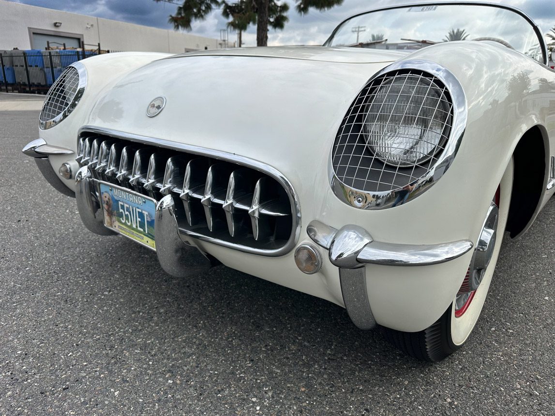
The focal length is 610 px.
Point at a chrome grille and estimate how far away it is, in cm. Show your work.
Pixel: (197, 189)
Opposite edges: (78, 143), (294, 228)
Span in pixels = √((294 − 78)² + (228 − 143)²) = 232 px
True span ≈ 65.4 cm
Distance from the camera = focal length × true span / span in pixels = 610 × 65.4 / 232 = 172.0 cm
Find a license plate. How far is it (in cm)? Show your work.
Pixel: (128, 214)
Opposite edges: (98, 182), (155, 249)
Span in pixels = √((155 − 98)² + (249 − 182)²) = 88 px
True span ≈ 26.6 cm
Distance from the camera = focal length × true span / span in pixels = 610 × 26.6 / 88 = 184.4 cm
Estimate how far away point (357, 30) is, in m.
2.73
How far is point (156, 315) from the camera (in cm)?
195.2
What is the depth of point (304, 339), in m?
1.84
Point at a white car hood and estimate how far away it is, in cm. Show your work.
Pixel: (245, 98)
Opposite edges: (91, 112), (402, 54)
Span in pixels = √((402 − 91)² + (112 − 54)²) = 316 px
True span ≈ 89.7 cm
Distance from the camera = focal length × true span / span in pixels = 610 × 89.7 / 316 = 173.2 cm
